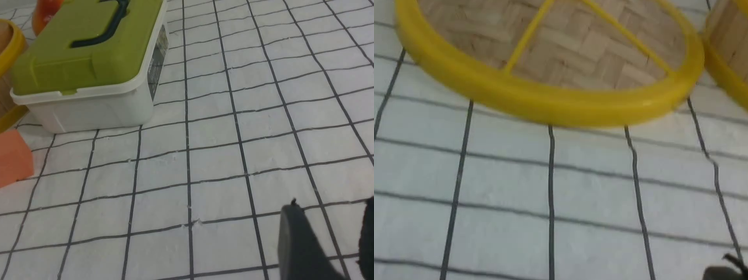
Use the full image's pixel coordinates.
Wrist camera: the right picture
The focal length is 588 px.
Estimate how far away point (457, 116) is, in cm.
33.5
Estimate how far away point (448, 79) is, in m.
0.350
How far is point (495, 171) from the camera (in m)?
0.306
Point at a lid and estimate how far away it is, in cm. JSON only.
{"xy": [546, 43], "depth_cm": 36.6}
